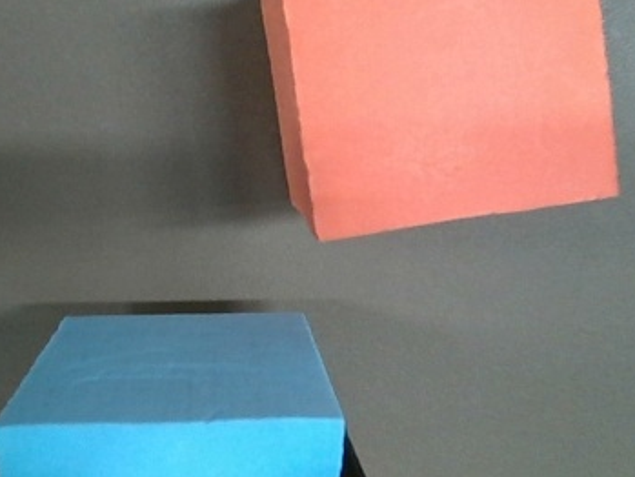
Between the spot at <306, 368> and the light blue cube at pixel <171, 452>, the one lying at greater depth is the spot at <306, 368>.
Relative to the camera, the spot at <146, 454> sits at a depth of 119 millimetres.
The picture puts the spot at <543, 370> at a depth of 221 millimetres.
